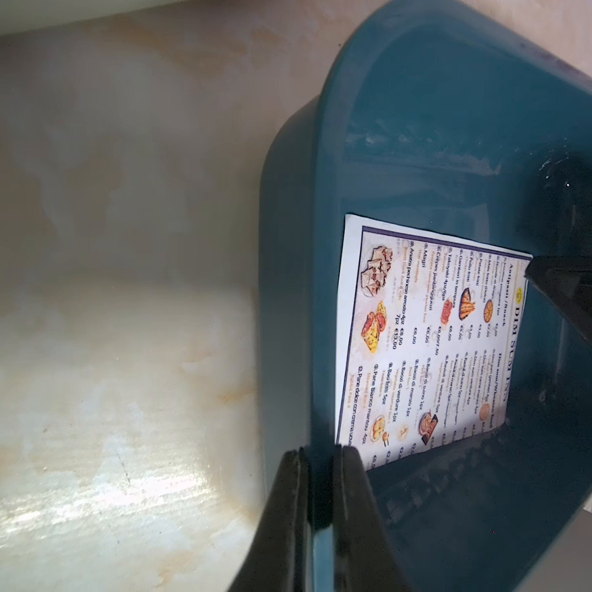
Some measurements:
Prompt: The gripper needs to line up with the curled menu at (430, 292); what side-to-side move does that take?
Response: Right: 7.2 cm

Prompt: Question for the scene: gripper goes 5 cm ahead in its facing direction — is the curled menu still beyond it? True or false?
Response: True

